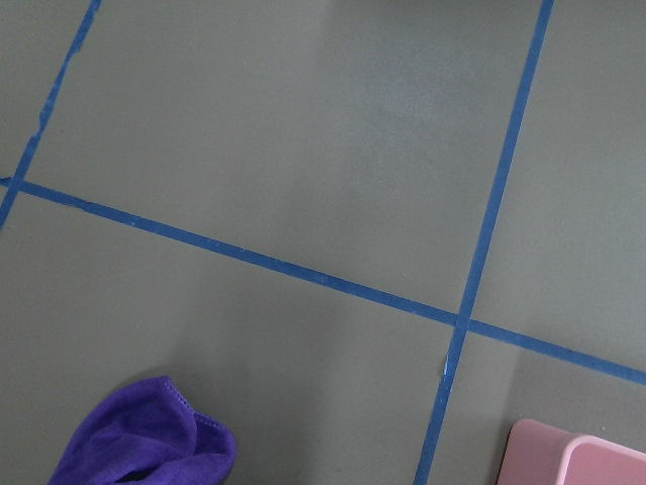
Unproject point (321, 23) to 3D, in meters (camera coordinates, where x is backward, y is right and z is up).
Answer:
(-0.426, -0.003, 0.198)

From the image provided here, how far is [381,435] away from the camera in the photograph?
14.51 inches

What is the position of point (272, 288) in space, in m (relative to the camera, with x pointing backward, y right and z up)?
(-0.389, -0.044, -0.040)

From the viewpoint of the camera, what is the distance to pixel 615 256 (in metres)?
0.388

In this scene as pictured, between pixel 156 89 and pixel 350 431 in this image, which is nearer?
pixel 350 431

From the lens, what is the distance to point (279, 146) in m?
0.409

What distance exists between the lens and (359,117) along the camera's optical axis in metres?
0.412

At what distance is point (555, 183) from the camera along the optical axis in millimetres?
399

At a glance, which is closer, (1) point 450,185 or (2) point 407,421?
(2) point 407,421

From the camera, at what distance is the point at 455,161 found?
404 mm

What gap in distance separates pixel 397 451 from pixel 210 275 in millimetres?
206

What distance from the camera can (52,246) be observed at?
0.398 meters

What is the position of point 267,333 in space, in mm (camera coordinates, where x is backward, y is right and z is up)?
(-383, -46, -76)

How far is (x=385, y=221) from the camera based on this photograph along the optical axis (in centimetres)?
39.6

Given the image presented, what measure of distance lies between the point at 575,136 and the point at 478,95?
0.298ft

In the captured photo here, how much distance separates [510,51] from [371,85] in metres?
0.129

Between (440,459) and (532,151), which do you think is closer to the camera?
(440,459)

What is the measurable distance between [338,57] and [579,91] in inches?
8.51

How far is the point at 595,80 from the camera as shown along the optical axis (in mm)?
414

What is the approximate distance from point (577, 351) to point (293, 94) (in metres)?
0.322

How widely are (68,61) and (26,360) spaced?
0.873 ft
